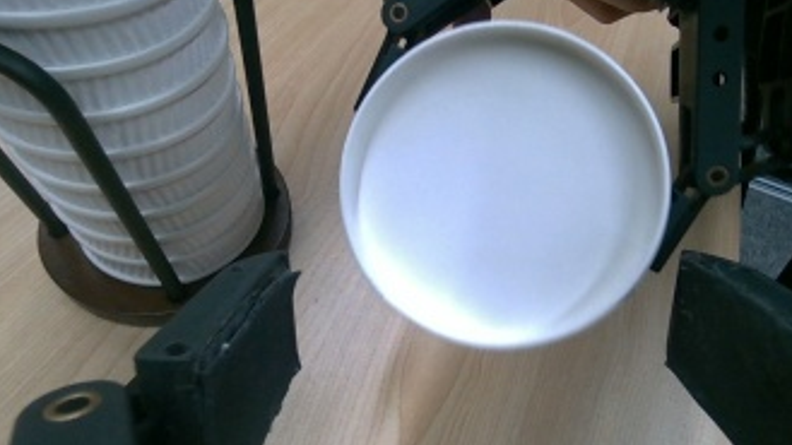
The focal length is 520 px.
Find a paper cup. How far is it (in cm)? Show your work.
Location: (506, 167)
Edges: (504, 22), (504, 347)
Span in the image = 347 - 22 = 325 px
True span ~ 7.1 cm
Distance = focal length * true span / span in the image = 520 * 7.1 / 325 = 11.4 cm
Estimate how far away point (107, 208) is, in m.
0.176
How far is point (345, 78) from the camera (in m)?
0.323
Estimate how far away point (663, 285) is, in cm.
26.3
